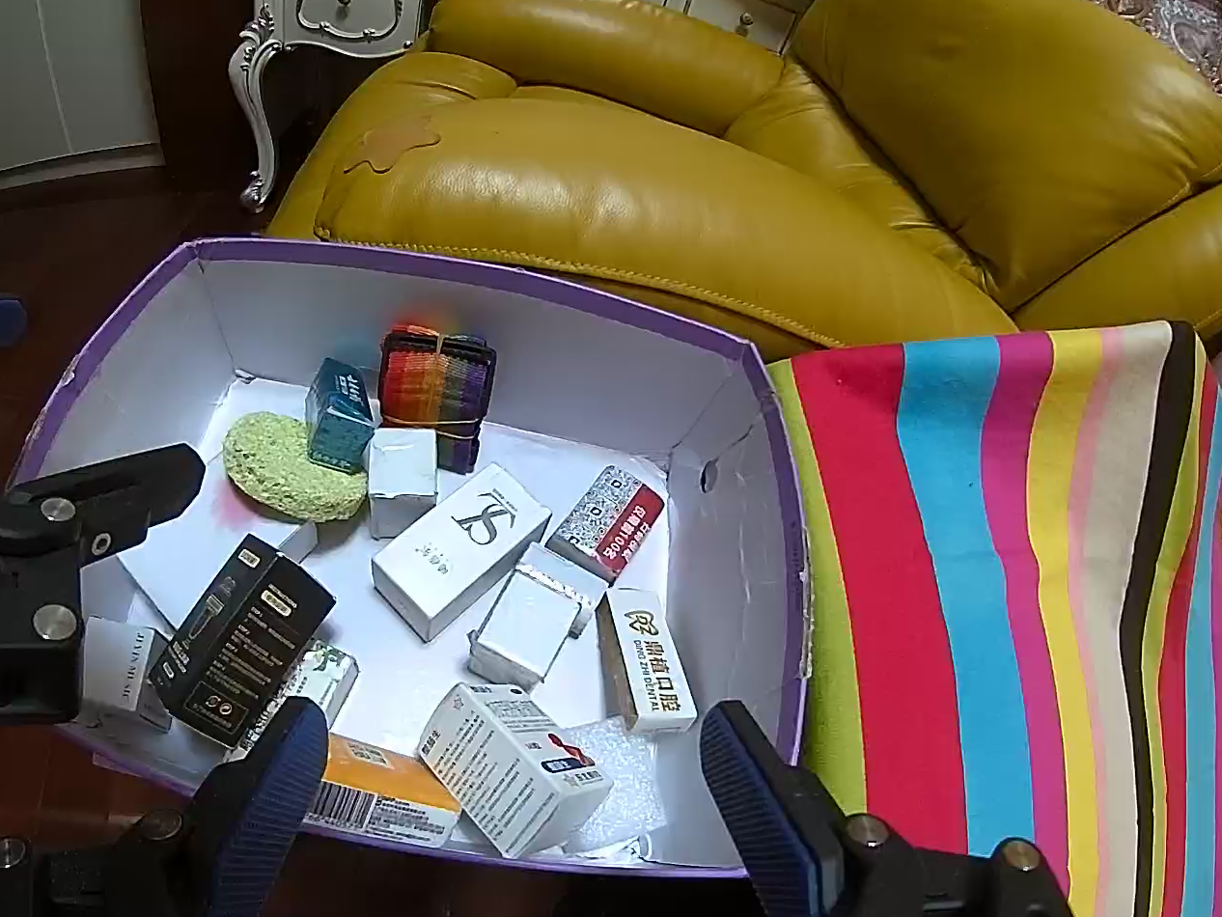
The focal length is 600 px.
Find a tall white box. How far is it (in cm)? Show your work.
Position in the image: (459, 549)
Edges: (392, 606), (526, 491)
Span in the image = sqrt((526 - 392)^2 + (606 - 491)^2) = 177 px
Physical span ≈ 8.5 cm
Depth = focal length * physical span / span in the image = 600 * 8.5 / 177 = 28.8 cm
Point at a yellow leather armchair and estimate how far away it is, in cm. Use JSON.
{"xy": [715, 197], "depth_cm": 25.8}
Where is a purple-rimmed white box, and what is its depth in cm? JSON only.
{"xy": [725, 419], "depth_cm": 27.6}
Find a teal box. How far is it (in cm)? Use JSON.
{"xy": [341, 414], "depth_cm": 26.4}
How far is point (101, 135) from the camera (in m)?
0.989
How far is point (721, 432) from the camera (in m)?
0.279
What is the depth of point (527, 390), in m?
0.307
